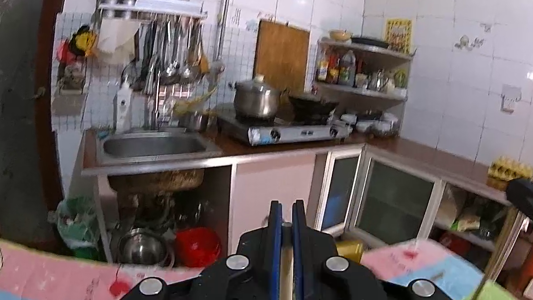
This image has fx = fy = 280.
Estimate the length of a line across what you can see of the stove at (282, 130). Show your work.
Physical size ≈ 74.2 cm
Edges: (217, 122), (343, 139)
Size in the image = √((343 − 217)² + (139 − 122)²) = 127 px
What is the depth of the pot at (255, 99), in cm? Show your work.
Physical size ≈ 22.6 cm
Edges: (235, 95), (279, 98)
Size in the image = √((279 − 235)² + (98 − 95)²) = 44 px
Distance = focal length × physical size / size in the image = 280 × 22.6 / 44 = 143.8 cm
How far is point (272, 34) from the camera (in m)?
1.706
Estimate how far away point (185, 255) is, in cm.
118.3
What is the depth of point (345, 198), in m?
1.718
